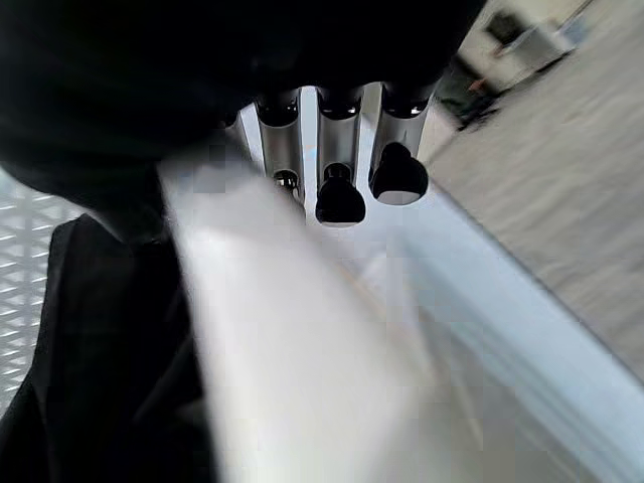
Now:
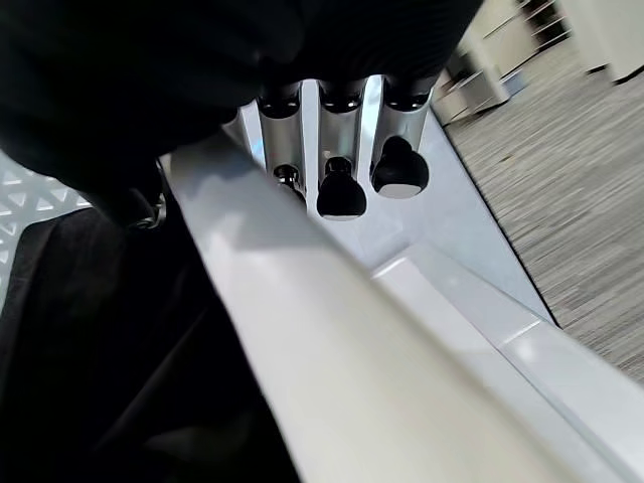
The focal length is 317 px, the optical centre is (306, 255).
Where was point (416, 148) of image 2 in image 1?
on the gripper
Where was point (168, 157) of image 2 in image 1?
on the gripper
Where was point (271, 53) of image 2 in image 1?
on the gripper
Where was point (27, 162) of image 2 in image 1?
on the gripper
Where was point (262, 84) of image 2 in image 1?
on the gripper
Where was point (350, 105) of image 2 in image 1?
on the gripper
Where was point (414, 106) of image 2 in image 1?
on the gripper
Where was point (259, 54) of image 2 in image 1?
on the gripper
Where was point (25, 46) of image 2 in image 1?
on the gripper
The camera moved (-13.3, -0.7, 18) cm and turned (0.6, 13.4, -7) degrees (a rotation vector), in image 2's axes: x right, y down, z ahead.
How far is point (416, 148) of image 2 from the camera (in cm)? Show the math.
Match in image 1: it moves with the camera, so can't triangulate
Depth by eye ≈ 10.5 cm
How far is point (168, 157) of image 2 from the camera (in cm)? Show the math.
Match in image 1: it moves with the camera, so can't triangulate
Depth by eye ≈ 8.1 cm
